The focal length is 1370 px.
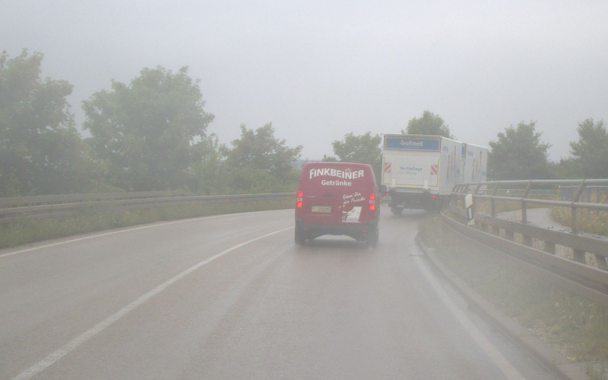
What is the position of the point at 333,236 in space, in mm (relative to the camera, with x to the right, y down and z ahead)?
(643, 1010, 29937)

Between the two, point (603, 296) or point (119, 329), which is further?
point (119, 329)

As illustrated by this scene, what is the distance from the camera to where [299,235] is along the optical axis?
98.6 ft

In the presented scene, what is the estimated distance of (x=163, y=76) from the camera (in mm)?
58540

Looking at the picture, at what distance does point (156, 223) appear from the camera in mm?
40177

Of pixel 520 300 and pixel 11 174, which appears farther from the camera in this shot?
pixel 11 174

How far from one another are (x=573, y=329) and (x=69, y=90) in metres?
31.2

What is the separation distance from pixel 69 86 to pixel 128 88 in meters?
13.0

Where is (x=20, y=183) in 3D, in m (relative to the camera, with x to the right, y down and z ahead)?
(-8.55, -0.18, 41.42)

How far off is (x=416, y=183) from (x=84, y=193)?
19.7m

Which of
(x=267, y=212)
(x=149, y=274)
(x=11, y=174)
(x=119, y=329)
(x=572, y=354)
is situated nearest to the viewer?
(x=572, y=354)

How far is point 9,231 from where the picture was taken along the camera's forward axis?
28880 mm

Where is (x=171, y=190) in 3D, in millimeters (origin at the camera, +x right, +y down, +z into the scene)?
(-5535, 3, 57339)

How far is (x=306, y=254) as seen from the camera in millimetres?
29797

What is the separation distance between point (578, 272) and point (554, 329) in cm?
61

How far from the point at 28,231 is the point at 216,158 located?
29461 millimetres

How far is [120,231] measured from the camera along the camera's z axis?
1418 inches

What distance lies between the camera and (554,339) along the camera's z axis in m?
12.7

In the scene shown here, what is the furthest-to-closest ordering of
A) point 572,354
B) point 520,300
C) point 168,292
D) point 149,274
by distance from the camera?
1. point 149,274
2. point 168,292
3. point 520,300
4. point 572,354

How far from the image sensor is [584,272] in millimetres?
14789

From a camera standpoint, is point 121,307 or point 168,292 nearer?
point 121,307

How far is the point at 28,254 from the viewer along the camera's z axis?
26339mm

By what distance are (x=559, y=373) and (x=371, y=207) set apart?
19085 millimetres
